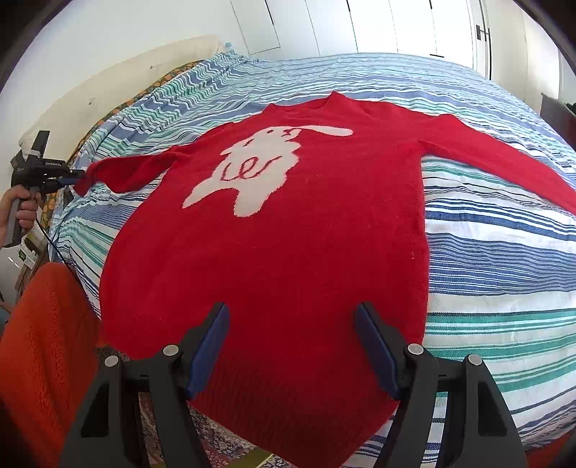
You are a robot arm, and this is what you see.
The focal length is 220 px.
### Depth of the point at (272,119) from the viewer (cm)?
About 34.6 centimeters

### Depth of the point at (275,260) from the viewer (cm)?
About 14.6 centimeters

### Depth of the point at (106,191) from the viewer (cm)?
About 42.7 centimeters

